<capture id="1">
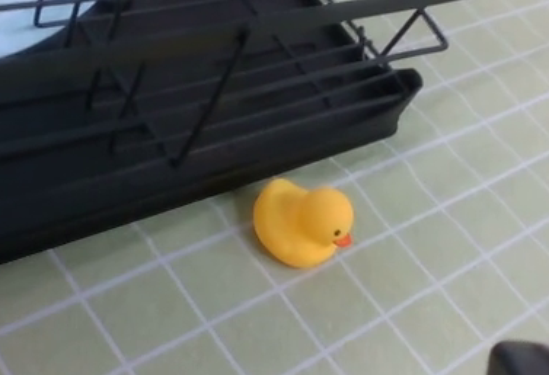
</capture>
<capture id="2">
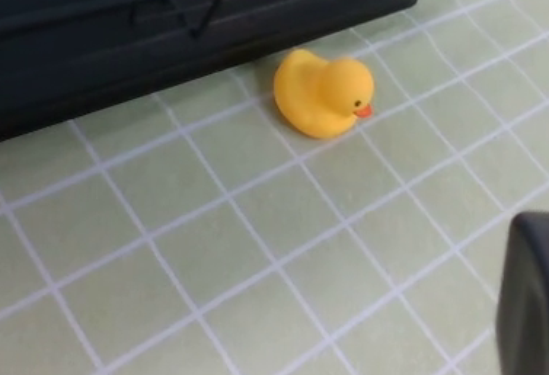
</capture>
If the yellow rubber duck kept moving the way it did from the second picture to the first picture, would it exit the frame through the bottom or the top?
the bottom
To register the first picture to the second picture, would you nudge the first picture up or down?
up
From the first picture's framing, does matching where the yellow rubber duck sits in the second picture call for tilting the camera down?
yes
